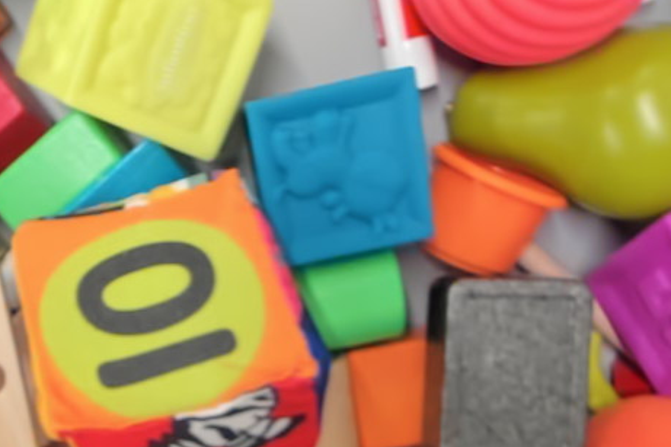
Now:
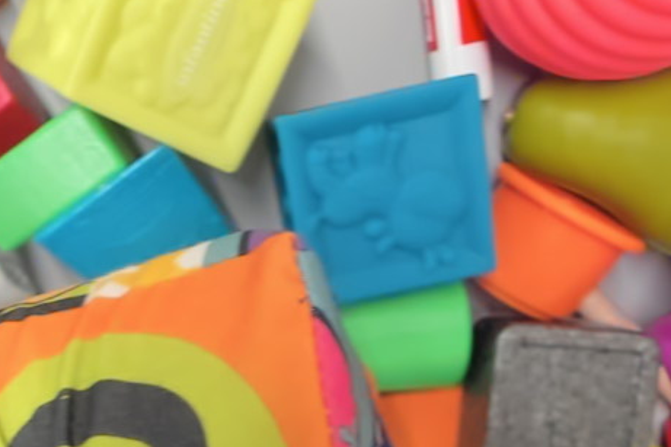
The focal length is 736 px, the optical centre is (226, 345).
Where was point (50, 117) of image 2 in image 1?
[54, 122]
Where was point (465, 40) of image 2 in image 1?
[408, 35]
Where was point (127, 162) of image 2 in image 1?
[121, 156]
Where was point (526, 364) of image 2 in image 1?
[474, 313]
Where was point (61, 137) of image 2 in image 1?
[65, 139]
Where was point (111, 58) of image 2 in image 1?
[102, 70]
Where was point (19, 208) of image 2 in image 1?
[32, 201]
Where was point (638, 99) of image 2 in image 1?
[556, 78]
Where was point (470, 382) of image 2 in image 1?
[432, 335]
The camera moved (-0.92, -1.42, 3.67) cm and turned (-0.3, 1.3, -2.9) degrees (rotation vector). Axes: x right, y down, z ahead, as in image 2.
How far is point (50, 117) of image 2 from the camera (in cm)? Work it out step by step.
Match in image 1: (54, 122)
Lens distortion: small
Corrected for the turn = (54, 122) rotated by (0.3, -1.3, 2.9) degrees = (48, 108)
Disparity in y = 108 - 117 = -9 px, too small to triangulate
Depth ≈ 24.3 cm
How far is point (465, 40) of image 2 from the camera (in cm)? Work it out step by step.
Match in image 1: (408, 35)
Lens distortion: small
Corrected for the turn = (408, 35) rotated by (0.3, -1.3, 2.9) degrees = (406, 41)
Disparity in x = 406 - 465 = -59 px
Pixels from centre = 406 - 226 = 180 px
Depth = (focal length × move right - pixels from centre × move ahead) / disparity = (736 × (-0.92) - 180 × 3.67) / (-59) = (-677.12 - 660.6) / (-59) = -1337.72 / (-59) = 22.7 cm
